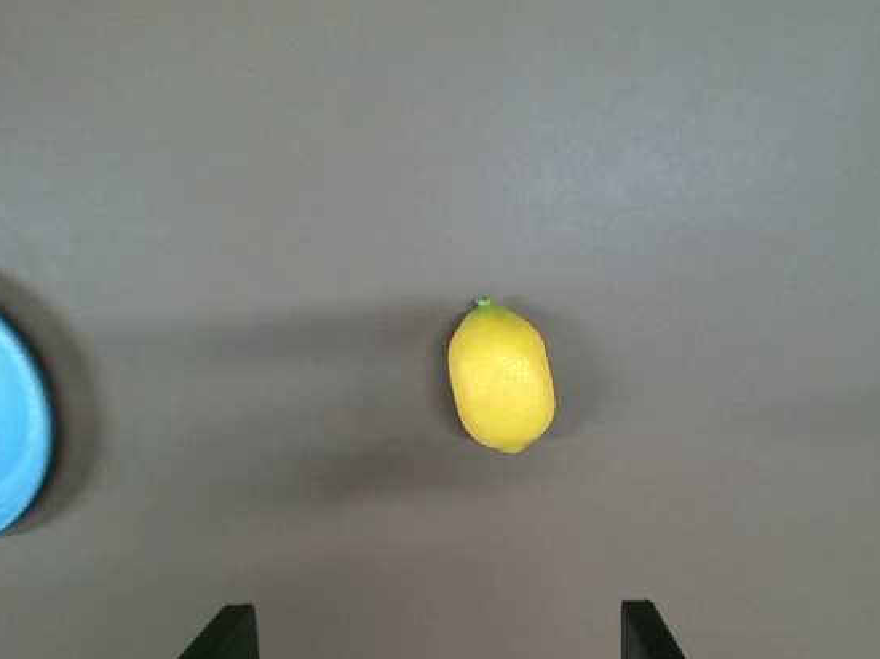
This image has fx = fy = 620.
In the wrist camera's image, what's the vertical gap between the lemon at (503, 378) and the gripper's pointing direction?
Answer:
Up 4 cm.
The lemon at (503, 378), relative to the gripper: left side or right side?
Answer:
Right.
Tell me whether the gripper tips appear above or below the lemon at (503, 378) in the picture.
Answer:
Below.
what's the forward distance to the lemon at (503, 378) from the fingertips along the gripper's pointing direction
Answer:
19 cm.
